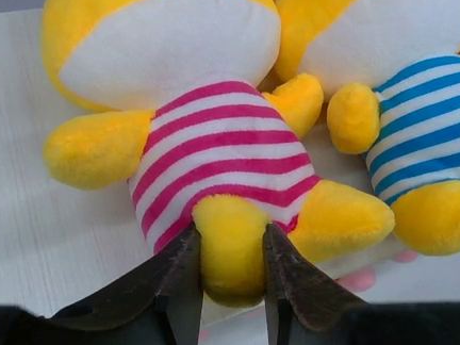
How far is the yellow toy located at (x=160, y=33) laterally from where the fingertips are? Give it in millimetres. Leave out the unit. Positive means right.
-28
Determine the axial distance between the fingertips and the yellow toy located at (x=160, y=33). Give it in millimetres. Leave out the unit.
64
